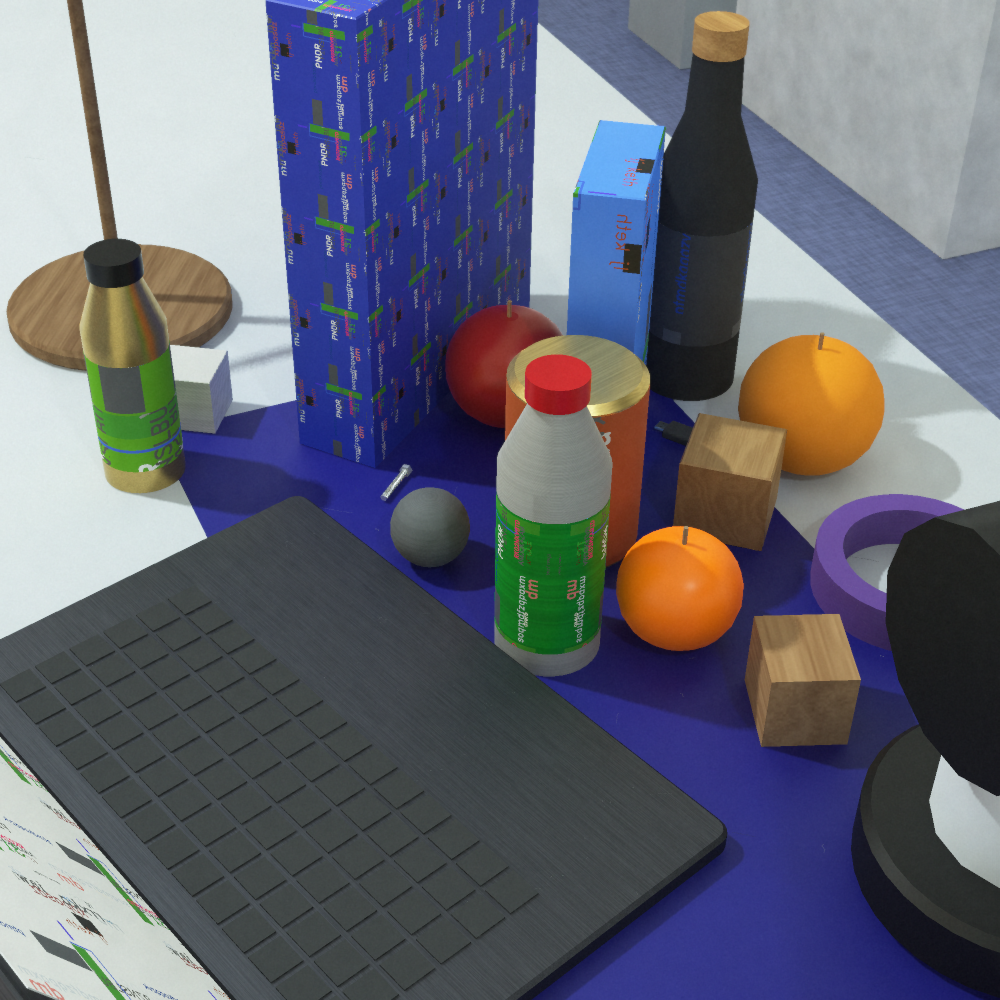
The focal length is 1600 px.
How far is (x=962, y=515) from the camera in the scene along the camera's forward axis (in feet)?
1.943

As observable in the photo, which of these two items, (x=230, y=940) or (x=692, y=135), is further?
(x=692, y=135)

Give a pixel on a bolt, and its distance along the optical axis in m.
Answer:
[396, 481], 0.918 m

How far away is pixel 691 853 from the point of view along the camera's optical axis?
69.8 centimetres

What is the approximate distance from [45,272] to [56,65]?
0.390m

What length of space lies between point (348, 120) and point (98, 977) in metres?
0.455

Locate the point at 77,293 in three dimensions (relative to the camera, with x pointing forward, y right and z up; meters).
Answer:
(1.062, -0.280, 0.137)

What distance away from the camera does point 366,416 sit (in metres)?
0.914

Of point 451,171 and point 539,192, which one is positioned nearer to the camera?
point 451,171

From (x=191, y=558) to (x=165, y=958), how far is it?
0.288 meters

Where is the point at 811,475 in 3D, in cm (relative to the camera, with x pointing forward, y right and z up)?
(92.5, 18.0, 1.4)

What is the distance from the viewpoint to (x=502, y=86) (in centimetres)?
93.8

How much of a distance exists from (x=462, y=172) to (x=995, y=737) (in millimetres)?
479

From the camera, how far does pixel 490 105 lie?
0.931 meters

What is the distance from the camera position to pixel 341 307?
0.877 meters

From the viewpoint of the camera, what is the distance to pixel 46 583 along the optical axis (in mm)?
852

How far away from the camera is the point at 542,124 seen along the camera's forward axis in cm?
131.2

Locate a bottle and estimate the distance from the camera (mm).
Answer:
(130, 371), 864 mm

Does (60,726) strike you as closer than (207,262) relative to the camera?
Yes
